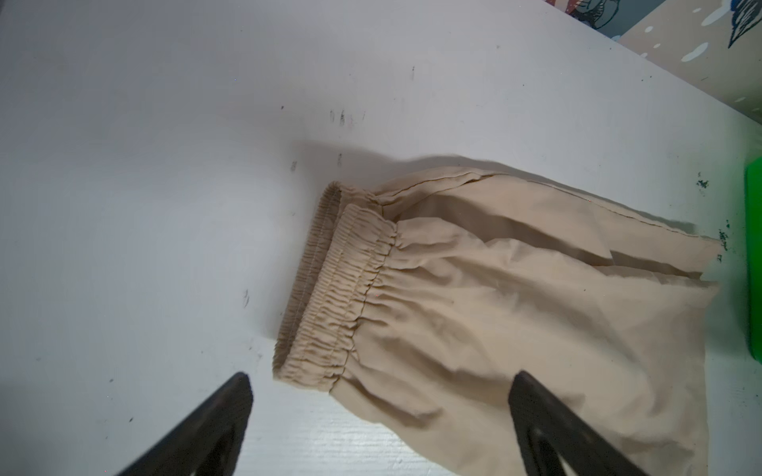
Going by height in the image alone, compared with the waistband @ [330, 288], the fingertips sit lower.
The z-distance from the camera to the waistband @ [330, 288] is 18.5 cm.
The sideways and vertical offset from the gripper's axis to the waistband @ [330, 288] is 3.2 cm to the left and 2.8 cm down.
